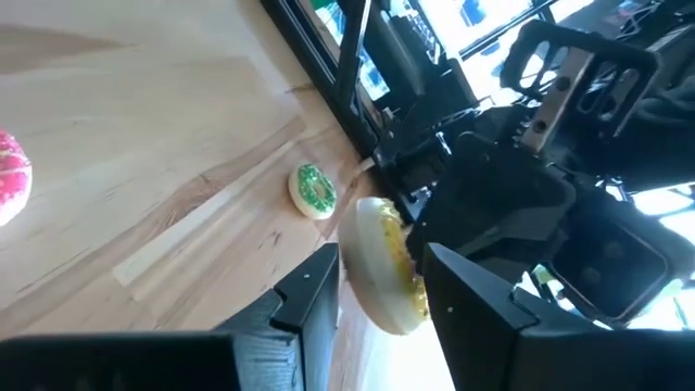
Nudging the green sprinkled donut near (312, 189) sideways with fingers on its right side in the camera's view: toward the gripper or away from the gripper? away from the gripper
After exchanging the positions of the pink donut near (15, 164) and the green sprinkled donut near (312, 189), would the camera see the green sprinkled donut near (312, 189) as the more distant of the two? no
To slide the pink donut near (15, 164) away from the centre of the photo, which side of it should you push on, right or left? right
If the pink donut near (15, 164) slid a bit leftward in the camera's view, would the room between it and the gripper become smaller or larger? larger
